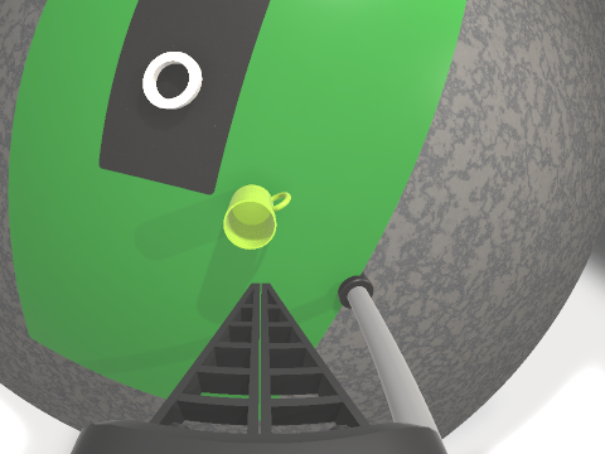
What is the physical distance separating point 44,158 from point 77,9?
0.372m

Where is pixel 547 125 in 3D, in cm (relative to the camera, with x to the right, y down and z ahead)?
(195.7, -76.9, 139.2)

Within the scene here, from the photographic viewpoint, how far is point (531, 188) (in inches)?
61.21

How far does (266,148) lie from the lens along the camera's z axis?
0.503 m

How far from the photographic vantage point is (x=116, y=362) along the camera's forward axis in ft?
2.164

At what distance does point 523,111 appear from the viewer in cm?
132.7

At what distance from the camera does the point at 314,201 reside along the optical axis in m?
0.557

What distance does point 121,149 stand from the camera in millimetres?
451

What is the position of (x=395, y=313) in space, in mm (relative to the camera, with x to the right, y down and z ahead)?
(648, 586, 1719)

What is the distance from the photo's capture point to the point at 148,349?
2.130 feet

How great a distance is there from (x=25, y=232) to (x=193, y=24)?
70.5cm

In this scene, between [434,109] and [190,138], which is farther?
[434,109]

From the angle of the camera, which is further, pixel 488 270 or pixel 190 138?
pixel 488 270

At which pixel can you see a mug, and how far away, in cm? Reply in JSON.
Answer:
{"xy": [252, 216], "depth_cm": 54.5}

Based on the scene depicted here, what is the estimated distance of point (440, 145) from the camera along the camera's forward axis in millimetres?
1335

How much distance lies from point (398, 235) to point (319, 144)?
1129mm

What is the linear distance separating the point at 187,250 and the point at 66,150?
1.252 feet
